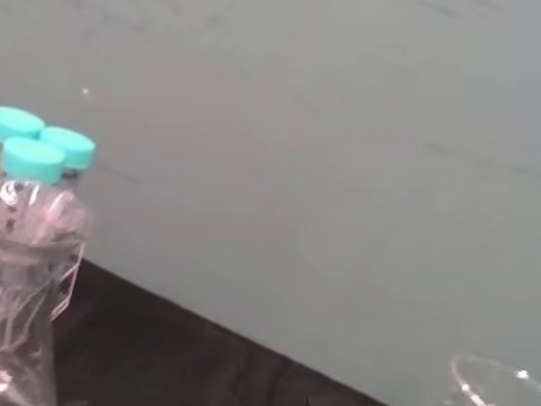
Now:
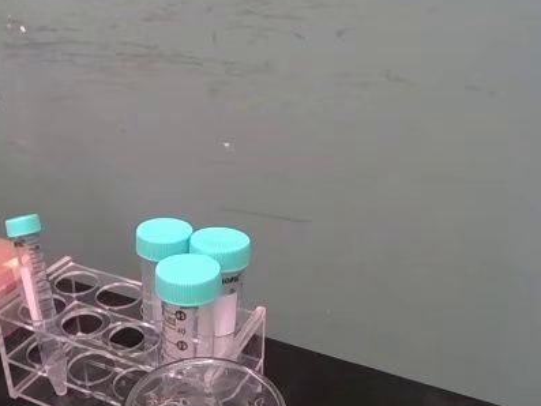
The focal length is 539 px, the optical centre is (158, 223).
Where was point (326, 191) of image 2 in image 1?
[163, 157]
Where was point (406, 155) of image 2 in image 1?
[237, 143]
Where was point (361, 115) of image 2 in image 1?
[210, 96]
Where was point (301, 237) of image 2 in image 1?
[131, 195]
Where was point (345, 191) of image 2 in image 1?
[179, 161]
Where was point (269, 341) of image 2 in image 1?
[84, 260]
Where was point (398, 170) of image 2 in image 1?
[227, 154]
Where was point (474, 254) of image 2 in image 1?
[268, 240]
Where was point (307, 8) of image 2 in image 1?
out of view
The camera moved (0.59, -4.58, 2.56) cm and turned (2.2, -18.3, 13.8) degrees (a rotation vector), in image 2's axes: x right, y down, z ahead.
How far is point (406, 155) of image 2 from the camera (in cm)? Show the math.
Match in image 1: (237, 143)
Lens distortion: small
Corrected for the turn = (237, 143) rotated by (-2.2, 18.3, -13.8) degrees = (403, 117)
Shift in y = 117 - 155 = -38 px
Pixels from centre = 117 - 223 = -106 px
Depth = (focal length * move down - pixels from centre * move ahead) / shift = (539 * (-4.58) - (-106) * 2.56) / (-38) = (-2468.62 - (-271.36)) / (-38) = -2197.26 / (-38) = 57.8 cm
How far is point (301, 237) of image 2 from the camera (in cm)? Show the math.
Match in image 1: (131, 195)
Lens distortion: small
Corrected for the turn = (131, 195) rotated by (-2.2, 18.3, -13.8) degrees = (301, 201)
Shift in y = 201 - 237 = -36 px
Pixels from centre = 201 - 223 = -22 px
Depth = (focal length * move down - pixels from centre * move ahead) / shift = (539 * (-4.58) - (-22) * 2.56) / (-36) = (-2468.62 - (-56.32)) / (-36) = -2412.3 / (-36) = 67.0 cm
